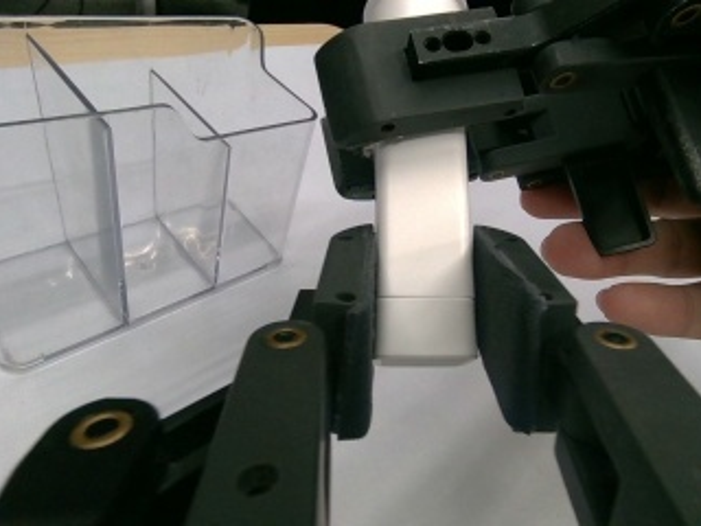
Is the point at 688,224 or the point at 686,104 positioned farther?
the point at 688,224

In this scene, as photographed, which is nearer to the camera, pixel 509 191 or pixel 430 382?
pixel 430 382

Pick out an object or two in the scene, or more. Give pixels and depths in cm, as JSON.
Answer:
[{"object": "white capped tube", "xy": [423, 264], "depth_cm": 9.1}, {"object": "organizer", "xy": [90, 220], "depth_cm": 15.9}]

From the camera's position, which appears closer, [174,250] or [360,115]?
[360,115]

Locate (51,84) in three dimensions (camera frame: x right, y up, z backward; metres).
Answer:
(-0.097, 0.059, -0.163)

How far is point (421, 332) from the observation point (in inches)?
3.71

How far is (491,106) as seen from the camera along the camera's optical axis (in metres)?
0.097

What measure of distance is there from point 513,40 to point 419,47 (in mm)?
19

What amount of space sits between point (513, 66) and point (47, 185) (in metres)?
0.129

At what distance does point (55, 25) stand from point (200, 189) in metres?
0.073

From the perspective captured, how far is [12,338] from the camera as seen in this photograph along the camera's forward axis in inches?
6.85

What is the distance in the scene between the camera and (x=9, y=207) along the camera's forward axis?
139 millimetres

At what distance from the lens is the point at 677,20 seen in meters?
0.087

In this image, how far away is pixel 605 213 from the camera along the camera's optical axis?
0.131m

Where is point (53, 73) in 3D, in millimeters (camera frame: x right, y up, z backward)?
(-93, 59, -156)

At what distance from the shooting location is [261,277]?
24.5 centimetres

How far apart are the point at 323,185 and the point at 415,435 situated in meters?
0.173

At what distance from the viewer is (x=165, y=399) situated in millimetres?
188
